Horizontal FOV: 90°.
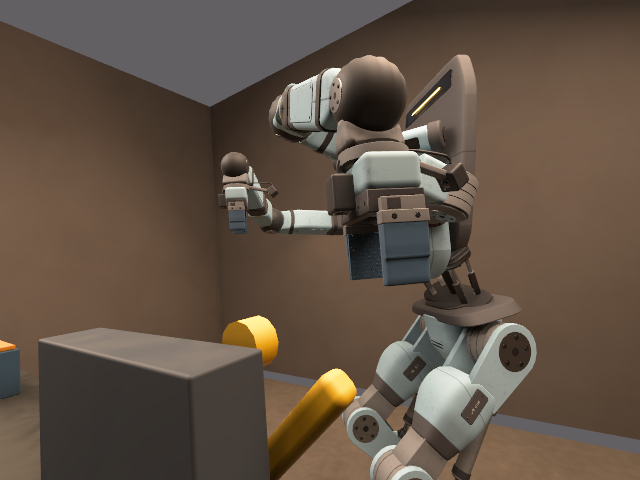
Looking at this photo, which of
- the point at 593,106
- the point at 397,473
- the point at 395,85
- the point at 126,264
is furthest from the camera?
the point at 126,264

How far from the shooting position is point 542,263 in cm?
191.1

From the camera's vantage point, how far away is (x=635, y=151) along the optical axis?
1.687 m

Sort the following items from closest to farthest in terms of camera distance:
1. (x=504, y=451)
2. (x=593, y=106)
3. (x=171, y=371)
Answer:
(x=171, y=371) → (x=504, y=451) → (x=593, y=106)

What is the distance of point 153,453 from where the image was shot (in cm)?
13.7

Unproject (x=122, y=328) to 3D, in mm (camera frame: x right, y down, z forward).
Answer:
(-1678, 752, 2739)

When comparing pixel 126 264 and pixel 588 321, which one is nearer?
pixel 588 321

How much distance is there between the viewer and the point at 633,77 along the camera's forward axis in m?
1.694

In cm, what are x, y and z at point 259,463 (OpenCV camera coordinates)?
(-2.8, 10.2, 14.7)

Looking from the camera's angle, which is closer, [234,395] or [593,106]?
[234,395]

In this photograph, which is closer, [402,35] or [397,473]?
[397,473]

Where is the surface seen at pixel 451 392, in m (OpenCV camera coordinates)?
(0.339, 0.393, 0.831)

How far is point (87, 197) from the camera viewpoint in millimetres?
2619

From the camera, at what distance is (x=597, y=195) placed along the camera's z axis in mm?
1772

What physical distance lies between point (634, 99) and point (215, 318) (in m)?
3.686

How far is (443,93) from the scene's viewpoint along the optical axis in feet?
3.304

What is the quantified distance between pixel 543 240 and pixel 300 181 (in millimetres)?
1908

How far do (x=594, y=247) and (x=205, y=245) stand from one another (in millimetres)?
3243

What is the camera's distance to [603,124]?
1.760 m

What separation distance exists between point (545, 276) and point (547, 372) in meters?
0.563

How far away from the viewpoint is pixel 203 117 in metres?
3.629

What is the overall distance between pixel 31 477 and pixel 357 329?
2.403m

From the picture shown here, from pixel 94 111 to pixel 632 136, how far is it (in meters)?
3.732
